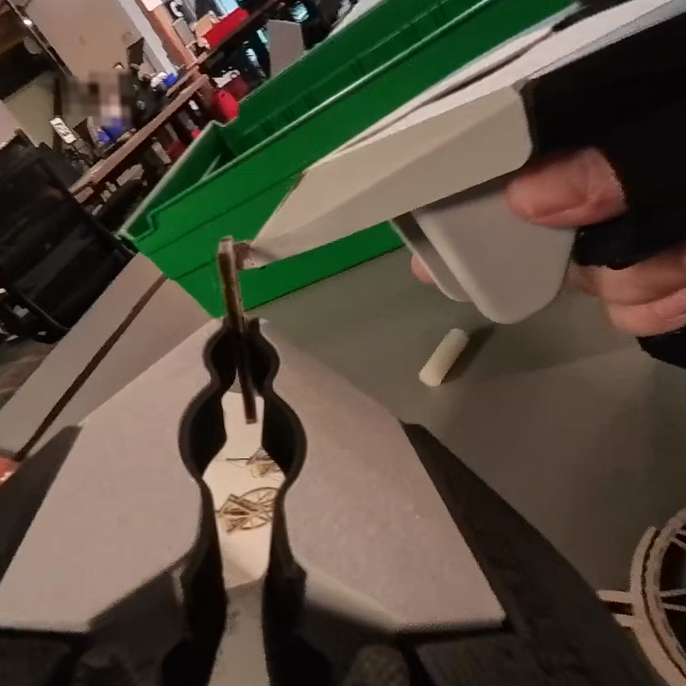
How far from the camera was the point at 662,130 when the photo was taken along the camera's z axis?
12.1cm

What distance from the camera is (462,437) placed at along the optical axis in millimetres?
217

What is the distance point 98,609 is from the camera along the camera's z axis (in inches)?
2.31

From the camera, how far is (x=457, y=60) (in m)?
0.275

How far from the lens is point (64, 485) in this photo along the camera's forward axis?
75mm

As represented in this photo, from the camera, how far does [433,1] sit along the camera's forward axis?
1.451 ft

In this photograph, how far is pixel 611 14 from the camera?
130 millimetres

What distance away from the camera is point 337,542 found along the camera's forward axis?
0.074 metres

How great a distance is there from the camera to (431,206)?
0.130m

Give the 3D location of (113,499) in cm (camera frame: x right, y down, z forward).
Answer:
(-3.5, 2.4, 7.4)
